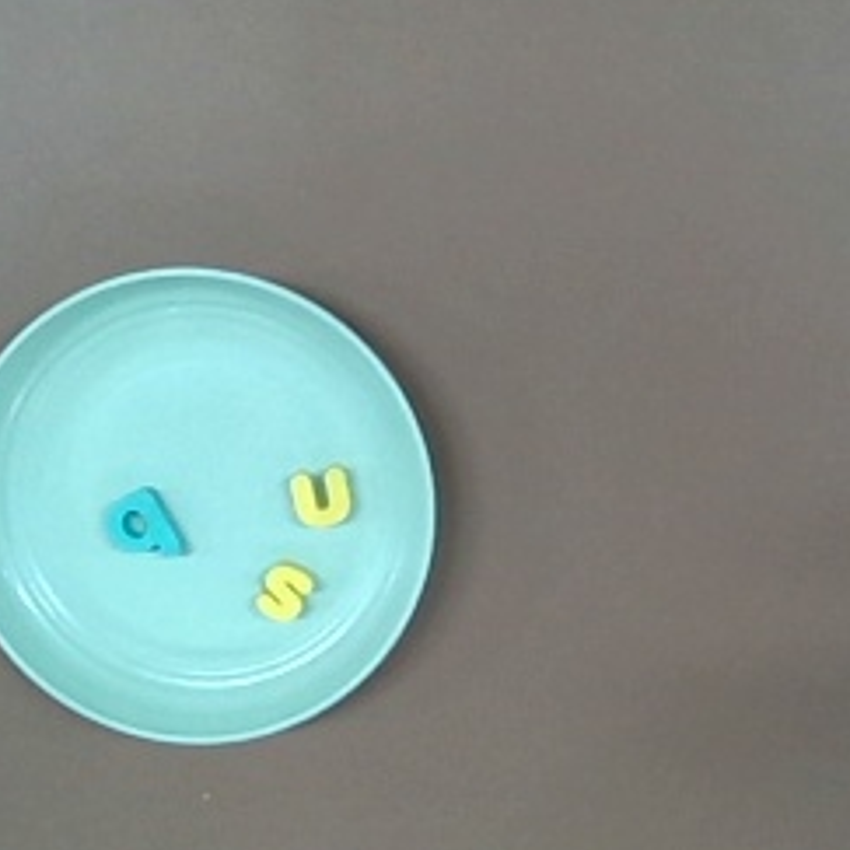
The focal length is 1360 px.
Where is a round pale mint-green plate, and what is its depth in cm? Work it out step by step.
Position in the image: (204, 390)
Edge pixels: (21, 334), (363, 676)
Apparent size = √((363 - 21)² + (676 - 334)²) = 484 px
True size ≈ 19.6 cm
Depth = focal length × true size / apparent size = 1360 × 19.6 / 484 = 55.1 cm
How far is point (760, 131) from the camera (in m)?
0.552
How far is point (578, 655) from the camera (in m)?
0.584
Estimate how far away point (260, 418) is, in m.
0.566
